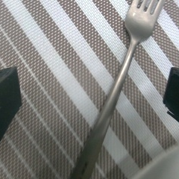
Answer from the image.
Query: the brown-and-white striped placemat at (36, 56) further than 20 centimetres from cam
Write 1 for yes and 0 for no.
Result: 0
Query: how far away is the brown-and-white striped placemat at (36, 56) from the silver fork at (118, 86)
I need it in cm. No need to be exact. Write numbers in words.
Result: six centimetres
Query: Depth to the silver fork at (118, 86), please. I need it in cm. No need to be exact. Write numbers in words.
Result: eleven centimetres
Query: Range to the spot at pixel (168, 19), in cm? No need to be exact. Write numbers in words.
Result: thirteen centimetres
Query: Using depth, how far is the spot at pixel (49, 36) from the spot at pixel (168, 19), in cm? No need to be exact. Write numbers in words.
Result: nine centimetres
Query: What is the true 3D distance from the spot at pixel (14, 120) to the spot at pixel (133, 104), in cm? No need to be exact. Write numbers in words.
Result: eight centimetres
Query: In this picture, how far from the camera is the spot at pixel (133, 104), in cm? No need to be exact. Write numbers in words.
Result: twelve centimetres
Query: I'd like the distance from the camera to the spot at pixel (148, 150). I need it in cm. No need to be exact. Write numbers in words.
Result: eleven centimetres
